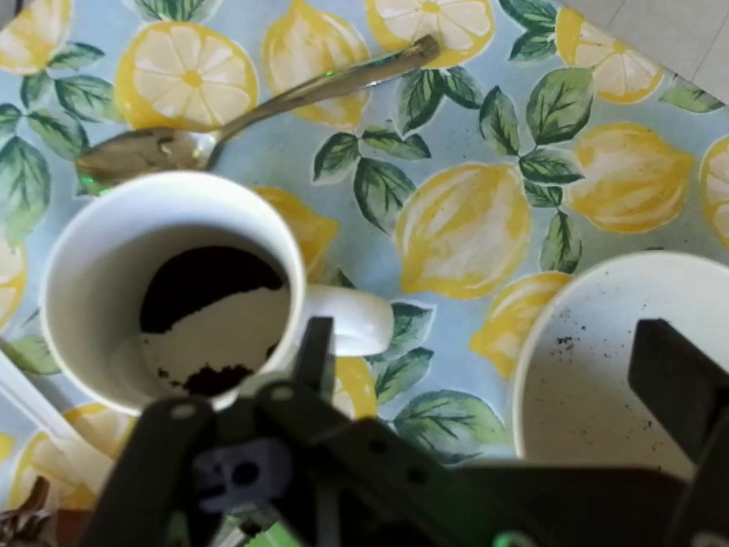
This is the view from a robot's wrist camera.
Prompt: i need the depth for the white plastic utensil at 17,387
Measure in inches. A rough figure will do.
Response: 10in or so.

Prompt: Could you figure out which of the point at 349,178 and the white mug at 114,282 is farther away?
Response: Probably the point at 349,178.

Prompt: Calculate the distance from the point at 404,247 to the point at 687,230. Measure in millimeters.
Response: Best guess: 165mm.

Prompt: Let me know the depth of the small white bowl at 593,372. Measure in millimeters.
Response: Somewhere near 279mm.

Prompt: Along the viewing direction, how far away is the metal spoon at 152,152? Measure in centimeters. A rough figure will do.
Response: Looks like 27cm.

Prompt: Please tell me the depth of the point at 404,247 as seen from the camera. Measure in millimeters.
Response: Somewhere near 297mm.

